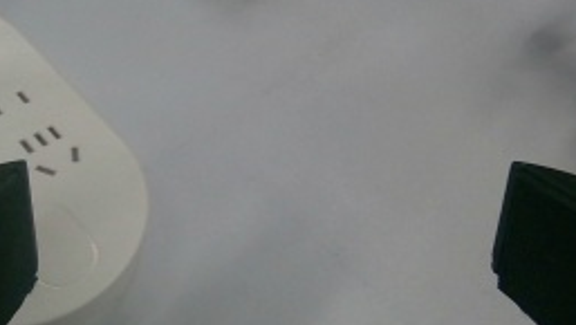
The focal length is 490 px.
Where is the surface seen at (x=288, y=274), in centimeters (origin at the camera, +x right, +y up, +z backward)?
(-0.1, -5.1, -22.7)

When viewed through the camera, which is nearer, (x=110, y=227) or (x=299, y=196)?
(x=110, y=227)

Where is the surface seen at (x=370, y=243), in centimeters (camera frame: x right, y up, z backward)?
(4.0, -4.0, -25.3)

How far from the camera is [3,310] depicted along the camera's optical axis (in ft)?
0.238

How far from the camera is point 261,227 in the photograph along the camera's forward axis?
237 millimetres

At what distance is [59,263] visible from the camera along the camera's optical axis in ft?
0.529

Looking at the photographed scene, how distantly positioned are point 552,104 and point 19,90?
352 millimetres

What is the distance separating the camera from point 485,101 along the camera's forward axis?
353 mm

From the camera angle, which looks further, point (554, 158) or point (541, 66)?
point (541, 66)

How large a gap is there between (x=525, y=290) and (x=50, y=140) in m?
0.171

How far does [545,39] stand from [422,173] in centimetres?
22.0

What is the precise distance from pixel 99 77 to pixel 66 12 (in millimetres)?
57

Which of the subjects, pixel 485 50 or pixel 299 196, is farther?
pixel 485 50

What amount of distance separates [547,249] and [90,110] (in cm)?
17.7

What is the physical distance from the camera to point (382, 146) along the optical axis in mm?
295

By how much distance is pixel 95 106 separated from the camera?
0.245m

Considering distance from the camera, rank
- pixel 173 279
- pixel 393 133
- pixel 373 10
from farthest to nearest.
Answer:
pixel 373 10, pixel 393 133, pixel 173 279

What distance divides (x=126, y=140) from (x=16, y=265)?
0.170 m

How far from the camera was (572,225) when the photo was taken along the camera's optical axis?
8.0 centimetres

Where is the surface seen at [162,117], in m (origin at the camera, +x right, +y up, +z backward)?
(-0.068, 0.024, -0.255)

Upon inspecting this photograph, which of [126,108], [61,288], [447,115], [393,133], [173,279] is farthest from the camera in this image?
[447,115]

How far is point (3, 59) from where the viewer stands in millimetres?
203

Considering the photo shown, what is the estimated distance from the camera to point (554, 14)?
0.457 meters
